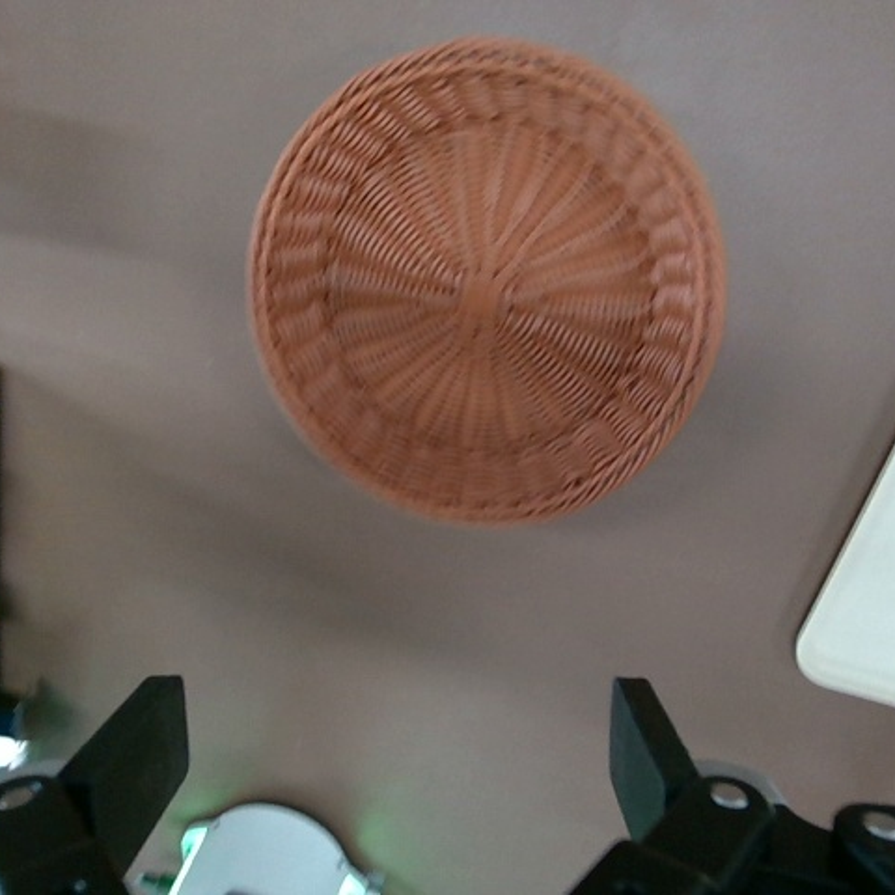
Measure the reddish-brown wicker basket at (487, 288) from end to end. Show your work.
Real size ≈ 28.8 cm
Edge pixels: (488, 40), (488, 521)
Size in the image = 521 - 40 = 481 px
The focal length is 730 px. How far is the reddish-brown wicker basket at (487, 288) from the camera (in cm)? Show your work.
Distance from the camera = focal length · real size / size in the image = 730 · 28.8 / 481 = 43.7 cm
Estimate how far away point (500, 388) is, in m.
0.51
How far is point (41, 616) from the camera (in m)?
0.65
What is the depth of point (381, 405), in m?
0.52
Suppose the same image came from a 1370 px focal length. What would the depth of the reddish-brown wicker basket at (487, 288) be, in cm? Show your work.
Distance from the camera = focal length · real size / size in the image = 1370 · 28.8 / 481 = 82.0 cm
